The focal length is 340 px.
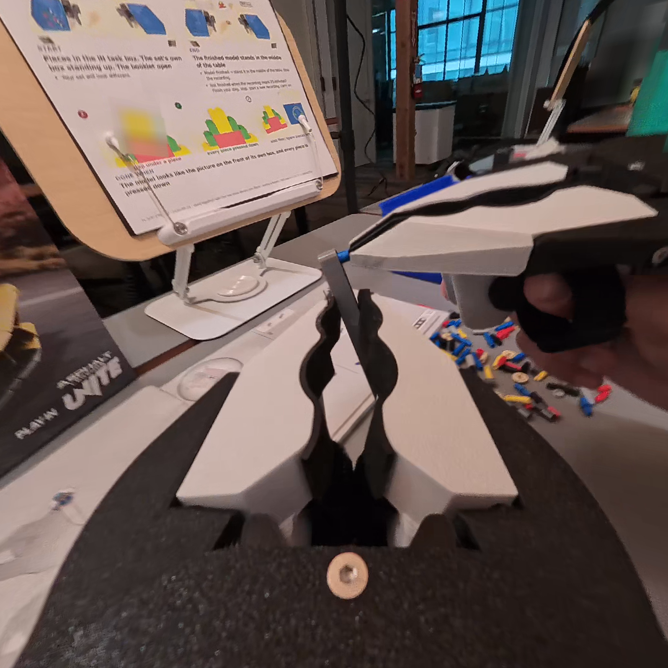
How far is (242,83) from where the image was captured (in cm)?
39.9

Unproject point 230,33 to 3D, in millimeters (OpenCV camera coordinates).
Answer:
(-114, -336, 393)

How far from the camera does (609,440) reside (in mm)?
237

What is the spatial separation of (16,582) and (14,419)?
0.413 ft

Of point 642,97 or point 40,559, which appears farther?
point 642,97

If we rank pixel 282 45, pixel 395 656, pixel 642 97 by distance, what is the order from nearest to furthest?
pixel 395 656 → pixel 282 45 → pixel 642 97

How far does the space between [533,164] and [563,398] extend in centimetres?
20.9

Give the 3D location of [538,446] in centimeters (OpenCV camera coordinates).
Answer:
(4.5, 2.5, 7.1)

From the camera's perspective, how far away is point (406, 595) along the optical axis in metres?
0.05

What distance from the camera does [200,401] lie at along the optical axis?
0.285 feet

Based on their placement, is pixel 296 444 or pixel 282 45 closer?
pixel 296 444

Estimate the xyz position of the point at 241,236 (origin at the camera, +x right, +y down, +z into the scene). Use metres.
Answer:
(-0.783, -0.829, 2.967)

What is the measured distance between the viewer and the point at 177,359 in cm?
39.0

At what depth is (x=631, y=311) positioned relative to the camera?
126mm

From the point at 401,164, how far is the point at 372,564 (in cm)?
483.1

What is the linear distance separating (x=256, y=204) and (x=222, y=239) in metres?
2.46

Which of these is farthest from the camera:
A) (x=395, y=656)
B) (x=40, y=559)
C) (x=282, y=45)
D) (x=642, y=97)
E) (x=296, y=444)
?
(x=642, y=97)

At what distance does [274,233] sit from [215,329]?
0.18 metres

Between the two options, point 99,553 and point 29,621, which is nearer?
point 99,553

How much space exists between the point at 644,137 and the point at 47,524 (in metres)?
0.41

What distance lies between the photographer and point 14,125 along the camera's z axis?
278mm

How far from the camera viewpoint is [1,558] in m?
0.22

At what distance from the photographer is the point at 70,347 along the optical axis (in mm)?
310
